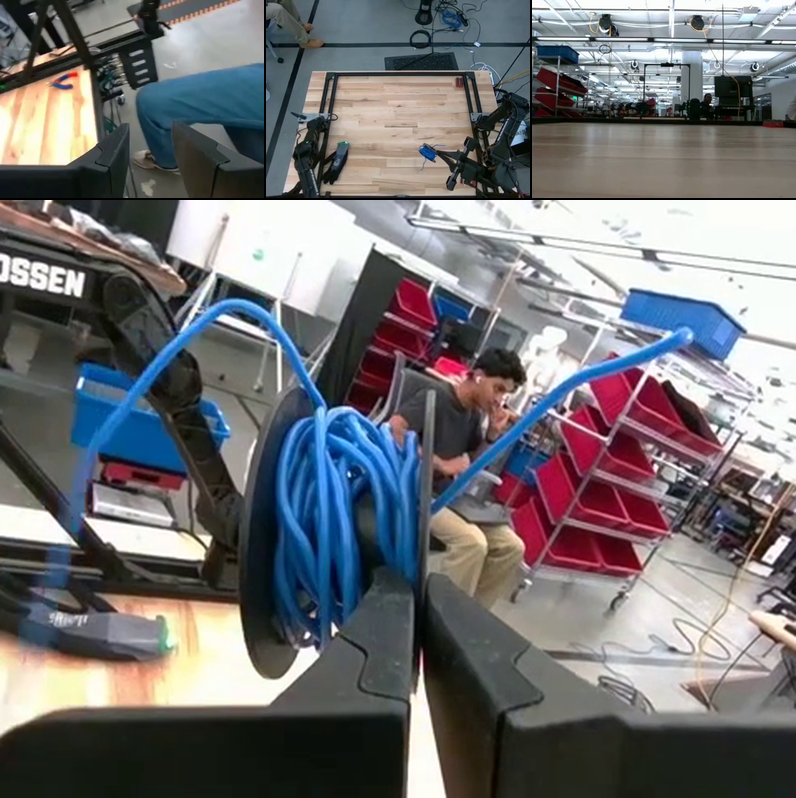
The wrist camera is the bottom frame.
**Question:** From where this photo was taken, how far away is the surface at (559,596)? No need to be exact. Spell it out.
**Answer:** three hundred seventy-nine centimetres

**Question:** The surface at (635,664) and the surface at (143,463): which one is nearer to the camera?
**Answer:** the surface at (143,463)

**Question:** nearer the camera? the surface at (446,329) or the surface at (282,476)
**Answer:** the surface at (282,476)

